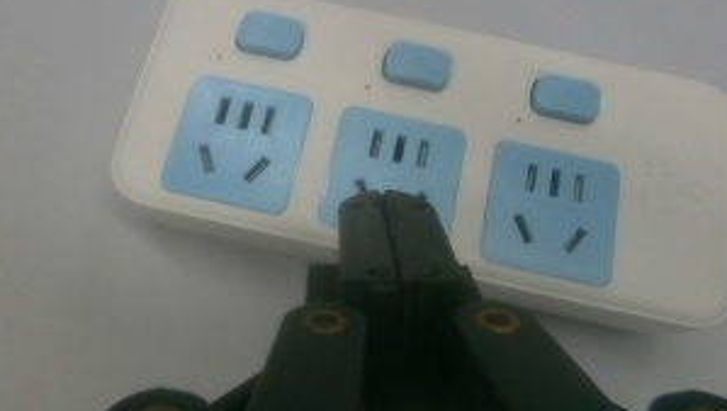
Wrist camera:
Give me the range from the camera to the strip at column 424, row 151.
5.6 inches
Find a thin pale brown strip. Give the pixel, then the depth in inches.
I can't tell, because I don't see any thin pale brown strip.
